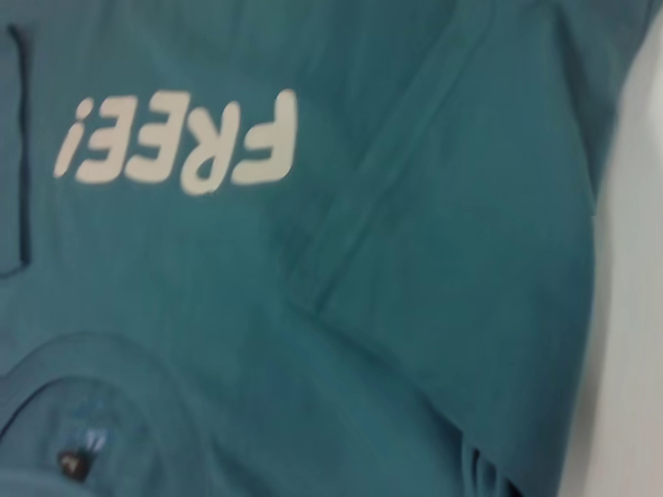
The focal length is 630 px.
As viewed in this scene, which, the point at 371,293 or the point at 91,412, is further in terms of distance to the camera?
the point at 91,412

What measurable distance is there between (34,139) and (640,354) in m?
0.380

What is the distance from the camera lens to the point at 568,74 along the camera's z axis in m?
0.250

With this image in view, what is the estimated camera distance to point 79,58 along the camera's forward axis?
42.2cm

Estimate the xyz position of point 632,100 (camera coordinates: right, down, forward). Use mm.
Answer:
(114, -56, 240)

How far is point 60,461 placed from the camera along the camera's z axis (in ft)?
1.081

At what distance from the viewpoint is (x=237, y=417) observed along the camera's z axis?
0.935 ft

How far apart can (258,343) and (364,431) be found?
6.8cm

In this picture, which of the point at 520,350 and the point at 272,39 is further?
the point at 272,39

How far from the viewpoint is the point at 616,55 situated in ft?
0.804

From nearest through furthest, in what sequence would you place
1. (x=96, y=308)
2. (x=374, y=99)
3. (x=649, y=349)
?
(x=649, y=349)
(x=374, y=99)
(x=96, y=308)

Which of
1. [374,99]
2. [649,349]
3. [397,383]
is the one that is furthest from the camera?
[374,99]

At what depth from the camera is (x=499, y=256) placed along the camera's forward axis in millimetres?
245

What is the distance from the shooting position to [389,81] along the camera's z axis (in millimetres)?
293

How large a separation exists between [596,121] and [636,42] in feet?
0.111

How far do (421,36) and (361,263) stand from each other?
109 mm

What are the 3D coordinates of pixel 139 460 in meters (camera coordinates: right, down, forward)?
(-0.092, 0.102, 0.306)

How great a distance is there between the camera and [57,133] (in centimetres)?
41.1

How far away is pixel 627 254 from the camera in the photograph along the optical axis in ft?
0.743

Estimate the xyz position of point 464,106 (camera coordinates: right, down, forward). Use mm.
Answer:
(56, -60, 268)

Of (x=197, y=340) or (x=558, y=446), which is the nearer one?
(x=558, y=446)

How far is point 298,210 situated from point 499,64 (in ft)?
0.362

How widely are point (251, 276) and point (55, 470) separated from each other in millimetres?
146
